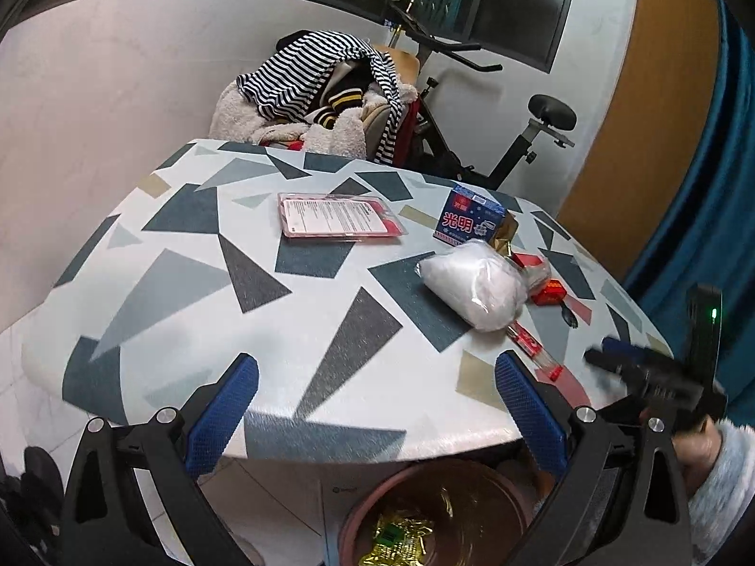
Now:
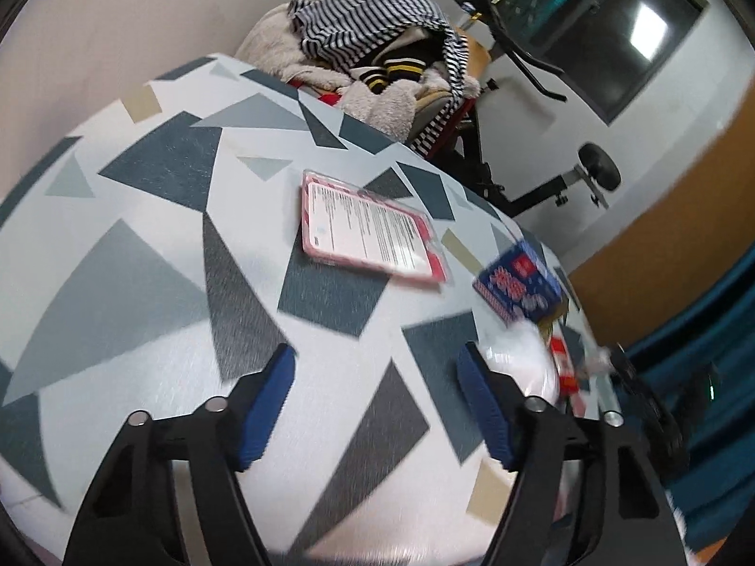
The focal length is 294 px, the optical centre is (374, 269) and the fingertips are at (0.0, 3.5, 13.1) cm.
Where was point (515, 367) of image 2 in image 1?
[459, 267]
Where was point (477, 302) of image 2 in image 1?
[438, 245]
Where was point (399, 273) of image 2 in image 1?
[358, 235]
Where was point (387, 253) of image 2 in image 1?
[347, 226]
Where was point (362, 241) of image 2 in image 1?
[327, 223]
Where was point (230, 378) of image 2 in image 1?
[249, 310]
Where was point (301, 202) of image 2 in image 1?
[280, 212]
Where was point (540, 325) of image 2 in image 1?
[490, 240]
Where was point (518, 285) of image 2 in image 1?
[465, 220]
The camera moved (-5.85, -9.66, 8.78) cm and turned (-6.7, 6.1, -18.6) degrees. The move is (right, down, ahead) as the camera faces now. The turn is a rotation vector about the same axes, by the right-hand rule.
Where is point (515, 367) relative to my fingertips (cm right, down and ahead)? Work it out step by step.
Same point in image 1: (459, 267)
Lens distortion: too large to triangulate
Depth ~ 20.9 cm
Right of the camera ~ 11.5 cm
Down from the camera ~ 7.9 cm
Offset = (right, down, depth) - fingertips = (11.5, 7.9, 20.9) - (0.0, 3.5, 13.1) = (11.5, 4.4, 7.8) cm
Between the fingers? no
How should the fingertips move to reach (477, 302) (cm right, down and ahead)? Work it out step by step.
Same point in image 1: (438, 245)
Lens distortion: small
Without the rotation = (438, 245) rotated by (6.7, -6.1, 18.6) degrees = (417, 228)
Disparity in y = 228 - 302 = -74 px
Pixels from centre = 228 - 269 = -41 px
Depth = (focal length * move down - pixels from centre * move ahead) / disparity = (294 * (-9.66) - (-41) * 8.78) / (-74) = (-2840.04 - (-359.98)) / (-74) = -2480.06 / (-74) = 33.5 cm
Right of the camera ~ 12.4 cm
Down from the camera ~ 4.0 cm
Offset = (right, down, depth) - fingertips = (12.4, 4.0, 33.5) - (0.0, 3.5, 13.1) = (12.4, 0.5, 20.4) cm
Between the fingers? no
